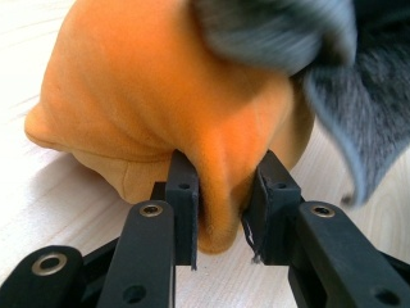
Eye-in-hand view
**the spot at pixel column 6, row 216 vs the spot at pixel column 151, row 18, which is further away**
spot at pixel column 6, row 216

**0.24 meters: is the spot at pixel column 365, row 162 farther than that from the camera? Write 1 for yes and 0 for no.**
0

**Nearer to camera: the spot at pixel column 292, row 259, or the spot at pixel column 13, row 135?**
spot at pixel column 292, row 259

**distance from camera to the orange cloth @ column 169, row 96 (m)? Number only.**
0.078

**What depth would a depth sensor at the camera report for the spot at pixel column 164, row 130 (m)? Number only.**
0.086

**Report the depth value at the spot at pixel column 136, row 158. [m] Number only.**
0.102

